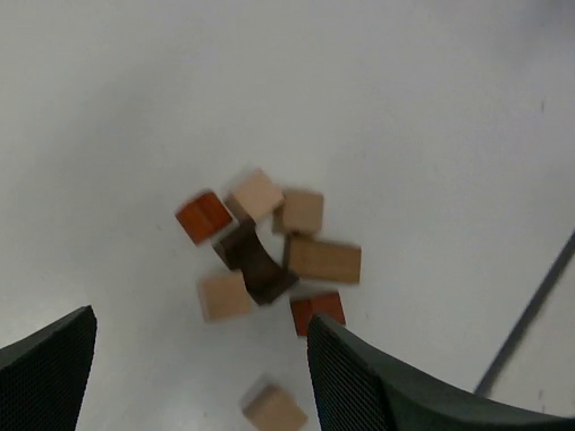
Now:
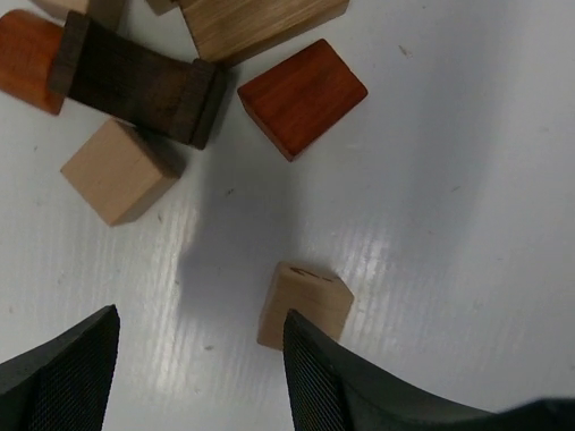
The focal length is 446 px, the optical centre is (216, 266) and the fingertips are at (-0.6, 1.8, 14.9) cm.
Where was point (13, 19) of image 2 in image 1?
[211, 197]
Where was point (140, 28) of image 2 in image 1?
[261, 236]
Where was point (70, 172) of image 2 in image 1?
[203, 286]
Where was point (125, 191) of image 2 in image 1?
[229, 308]
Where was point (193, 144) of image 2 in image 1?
[260, 303]
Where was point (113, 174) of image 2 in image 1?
[228, 297]
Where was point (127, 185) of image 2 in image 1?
[232, 306]
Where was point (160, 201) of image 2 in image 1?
[232, 321]
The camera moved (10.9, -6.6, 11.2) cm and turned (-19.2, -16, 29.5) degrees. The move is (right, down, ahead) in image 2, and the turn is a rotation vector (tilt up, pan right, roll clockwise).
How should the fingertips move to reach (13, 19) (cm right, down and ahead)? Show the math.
Match in image 1: (211, 197)
Lens distortion: small
Corrected for the turn = (211, 197) rotated by (19.2, 16, -29.5) degrees = (260, 11)
Disparity in x = 260 - 13 = 247 px
Pixels from centre = 260 - 216 = 44 px
Depth = (focal length × move right - pixels from centre × move ahead) / disparity = (446 × 10.9 - 44 × 11.2) / 247 = (4861.4 - 492.8) / 247 = 4368.6 / 247 = 17.7 cm
Right of the camera ≈ -8.2 cm
Down from the camera ≈ -9.9 cm
From the fingertips = (right, down, depth) - fingertips = (-8.2, -9.9, 17.7) - (-0.6, 1.8, 14.9) = (-7.6, -11.7, 2.8) cm
Between the fingers? no
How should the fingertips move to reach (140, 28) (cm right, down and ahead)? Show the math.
Match in image 1: (261, 236)
Lens distortion: small
Corrected for the turn = (261, 236) rotated by (19.2, 16, -29.5) degrees = (333, 17)
Disparity in x = 333 - 140 = 193 px
Pixels from centre = 333 - 216 = 117 px
Depth = (focal length × move right - pixels from centre × move ahead) / disparity = (446 × 10.9 - 117 × 11.2) / 193 = (4861.4 - 1310.4) / 193 = 3551 / 193 = 18.4 cm
Right of the camera = (x - centre x) × depth / focal length = (140 - 216) × 18.4 / 446 = -3.1 cm
Down from the camera = (y - centre y) × depth / focal length = (28 - 266) × 18.4 / 446 = -9.8 cm
From the fingertips = (right, down, depth) - fingertips = (-3.1, -9.8, 18.4) - (-0.6, 1.8, 14.9) = (-2.5, -11.6, 3.5) cm
Between the fingers? no
